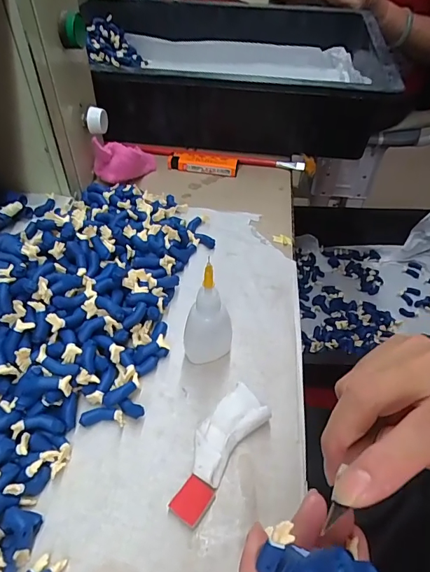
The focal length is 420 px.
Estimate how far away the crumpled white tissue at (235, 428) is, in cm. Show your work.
Edge pixels: (254, 394), (194, 474)
Actual span: about 6.3 cm
Span in pixels = sqrt((254 - 194)^2 + (474 - 394)^2) = 100 px
Distance = focal length * actual span / span in pixels = 420 * 6.3 / 100 = 26.5 cm
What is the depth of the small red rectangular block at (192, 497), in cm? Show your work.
Edge pixels: (206, 483), (179, 519)
Actual span: about 2.6 cm
Span in pixels = sqrt((206 - 179)^2 + (519 - 483)^2) = 45 px
Distance = focal length * actual span / span in pixels = 420 * 2.6 / 45 = 24.3 cm
